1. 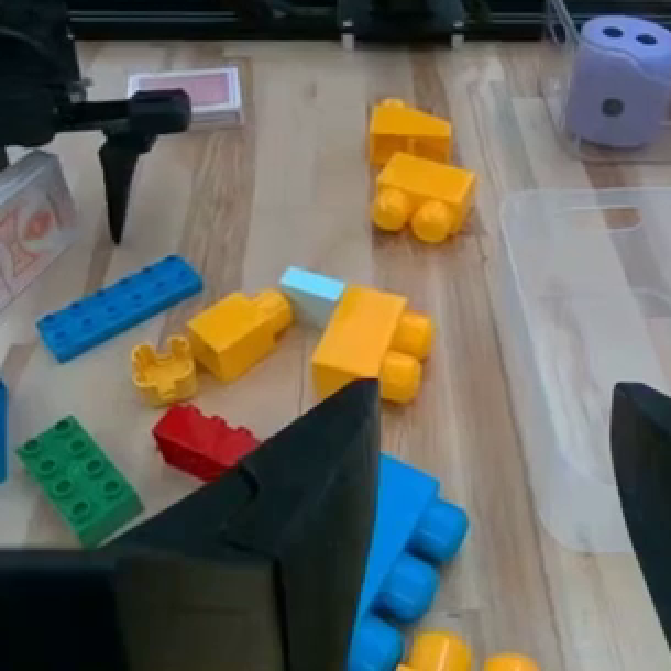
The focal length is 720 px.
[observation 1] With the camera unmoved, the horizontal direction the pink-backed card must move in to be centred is right.
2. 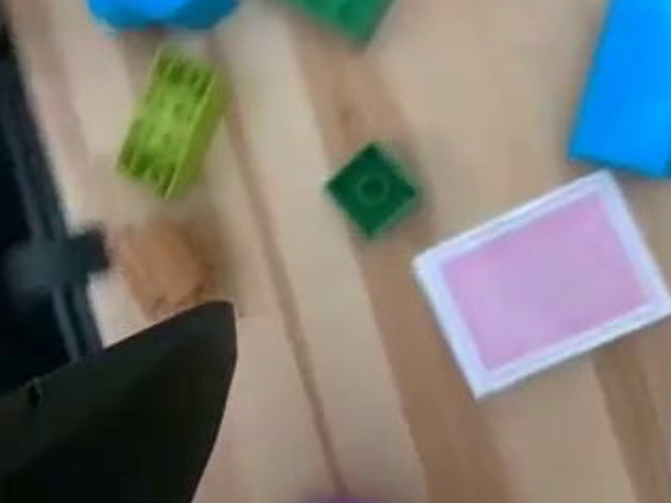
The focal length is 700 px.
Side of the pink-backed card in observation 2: right.
